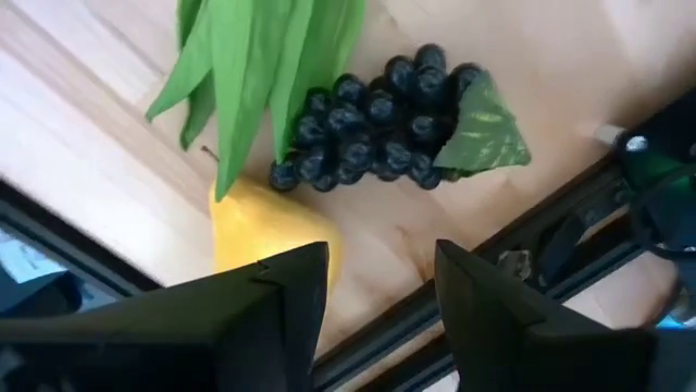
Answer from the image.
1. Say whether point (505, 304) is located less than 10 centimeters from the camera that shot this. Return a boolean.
True
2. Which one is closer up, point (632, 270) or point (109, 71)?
point (109, 71)
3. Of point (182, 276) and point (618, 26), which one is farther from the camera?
point (182, 276)
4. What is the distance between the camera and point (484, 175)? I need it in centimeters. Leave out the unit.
22.4
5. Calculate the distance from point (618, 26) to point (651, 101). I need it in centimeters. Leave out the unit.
5.3
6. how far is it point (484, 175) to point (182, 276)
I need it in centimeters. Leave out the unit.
21.3
